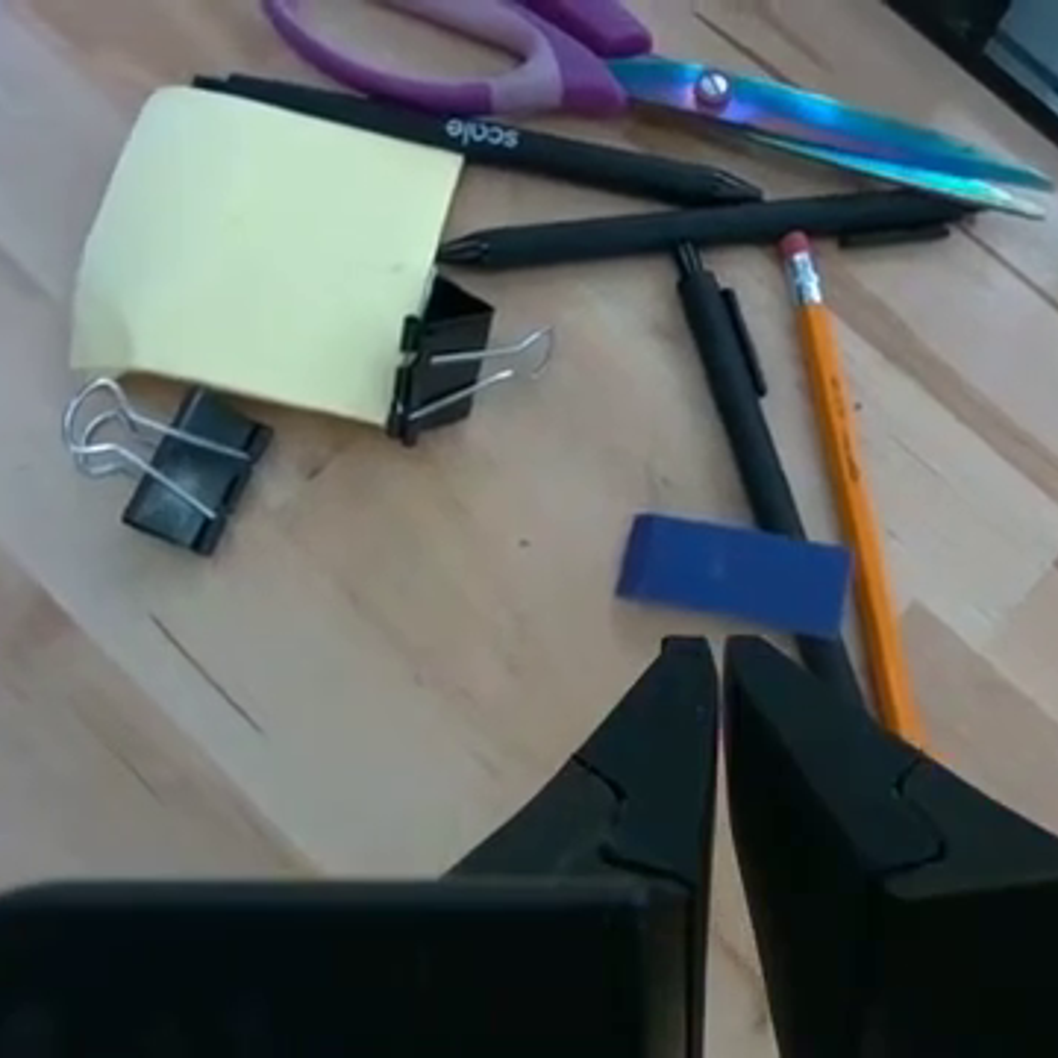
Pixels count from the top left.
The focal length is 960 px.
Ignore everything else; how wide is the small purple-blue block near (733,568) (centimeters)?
~2.1 cm

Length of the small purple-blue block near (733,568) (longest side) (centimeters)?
~5.1 cm

